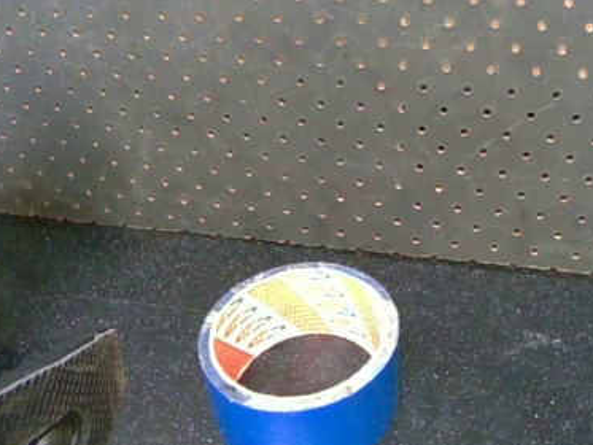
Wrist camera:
If the robot picked up the pegboard located at (542, 80), it would carry it to the tape roll by moving it to the left in the frame.
The answer for where the tape roll is vertically in the image relative to the pegboard located at (542, 80) is down.
